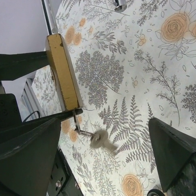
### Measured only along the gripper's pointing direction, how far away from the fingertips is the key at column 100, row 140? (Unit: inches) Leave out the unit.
2.8

